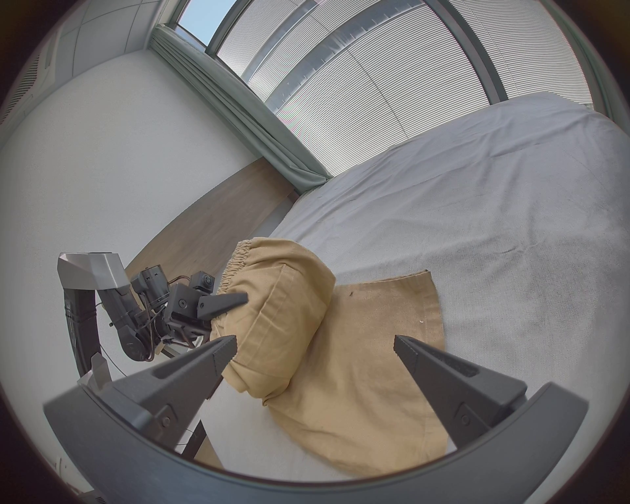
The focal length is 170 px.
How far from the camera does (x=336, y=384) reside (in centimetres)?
19.8

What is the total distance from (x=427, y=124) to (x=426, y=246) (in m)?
1.08

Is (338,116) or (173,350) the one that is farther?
(338,116)

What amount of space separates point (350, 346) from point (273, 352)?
12.0 cm

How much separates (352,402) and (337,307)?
0.16 m

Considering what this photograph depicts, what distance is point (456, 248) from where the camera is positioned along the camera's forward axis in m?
0.21

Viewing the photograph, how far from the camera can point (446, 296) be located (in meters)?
0.18

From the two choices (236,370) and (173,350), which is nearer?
(236,370)

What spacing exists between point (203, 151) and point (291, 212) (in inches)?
32.05

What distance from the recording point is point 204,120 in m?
1.01

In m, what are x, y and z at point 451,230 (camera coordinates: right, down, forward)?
(0.235, -0.038, 0.243)

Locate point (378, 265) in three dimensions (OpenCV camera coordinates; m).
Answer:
(0.120, 0.025, 0.308)

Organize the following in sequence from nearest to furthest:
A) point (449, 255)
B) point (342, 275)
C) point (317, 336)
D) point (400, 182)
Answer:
point (449, 255)
point (317, 336)
point (342, 275)
point (400, 182)

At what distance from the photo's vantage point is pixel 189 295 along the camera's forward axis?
181 millimetres

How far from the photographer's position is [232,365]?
5.66 inches

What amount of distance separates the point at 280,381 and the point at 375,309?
17.0 cm

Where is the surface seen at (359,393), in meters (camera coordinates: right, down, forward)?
(0.057, 0.176, 0.171)

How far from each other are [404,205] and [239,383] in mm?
463

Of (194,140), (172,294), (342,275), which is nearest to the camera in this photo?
(172,294)

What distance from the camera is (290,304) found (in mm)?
194

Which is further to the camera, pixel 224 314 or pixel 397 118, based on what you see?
pixel 397 118

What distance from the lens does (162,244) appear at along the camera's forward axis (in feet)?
2.35

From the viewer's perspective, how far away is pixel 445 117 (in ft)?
2.30
